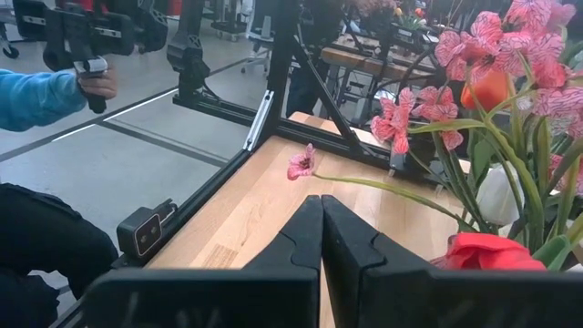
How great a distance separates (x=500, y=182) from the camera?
207 millimetres

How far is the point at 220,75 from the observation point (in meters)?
3.313

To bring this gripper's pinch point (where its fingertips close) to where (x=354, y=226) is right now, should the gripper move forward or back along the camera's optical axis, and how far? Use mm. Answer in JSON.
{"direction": "back", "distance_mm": 30}

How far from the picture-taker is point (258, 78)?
11.220 ft

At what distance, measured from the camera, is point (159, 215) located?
0.392 m

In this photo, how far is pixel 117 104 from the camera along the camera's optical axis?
2394mm

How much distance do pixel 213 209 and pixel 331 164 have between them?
0.287m

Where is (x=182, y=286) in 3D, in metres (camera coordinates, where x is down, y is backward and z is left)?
(0.014, -0.034, 0.012)

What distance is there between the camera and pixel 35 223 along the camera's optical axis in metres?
0.602

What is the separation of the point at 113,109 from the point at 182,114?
518mm

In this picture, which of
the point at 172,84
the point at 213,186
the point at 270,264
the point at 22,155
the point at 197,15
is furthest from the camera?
the point at 172,84

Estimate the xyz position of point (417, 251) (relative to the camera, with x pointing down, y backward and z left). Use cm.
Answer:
(14.3, -47.4, -20.5)

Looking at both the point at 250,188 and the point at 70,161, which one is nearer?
the point at 250,188

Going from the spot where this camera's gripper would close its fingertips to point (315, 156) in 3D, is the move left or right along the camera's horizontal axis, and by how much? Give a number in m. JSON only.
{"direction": "right", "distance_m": 0.048}

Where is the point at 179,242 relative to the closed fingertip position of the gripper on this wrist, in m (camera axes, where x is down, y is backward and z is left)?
(0.092, -0.300, 0.163)

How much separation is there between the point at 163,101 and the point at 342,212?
9.131 ft

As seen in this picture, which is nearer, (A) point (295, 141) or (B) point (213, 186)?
(B) point (213, 186)

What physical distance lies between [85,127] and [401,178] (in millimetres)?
2191

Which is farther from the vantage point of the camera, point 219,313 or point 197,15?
point 197,15

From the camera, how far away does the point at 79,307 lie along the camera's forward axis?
1.024ft

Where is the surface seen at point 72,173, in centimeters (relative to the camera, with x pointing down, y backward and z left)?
(6.1, -164.2, 121.5)

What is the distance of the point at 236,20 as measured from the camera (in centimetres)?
442.9

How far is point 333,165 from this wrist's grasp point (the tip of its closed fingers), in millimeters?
552

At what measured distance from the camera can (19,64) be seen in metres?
2.579

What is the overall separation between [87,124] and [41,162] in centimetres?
49.5

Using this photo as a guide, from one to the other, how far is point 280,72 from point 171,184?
4.203 ft

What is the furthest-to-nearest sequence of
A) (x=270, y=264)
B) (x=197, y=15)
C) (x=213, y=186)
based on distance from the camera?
(x=197, y=15) → (x=213, y=186) → (x=270, y=264)
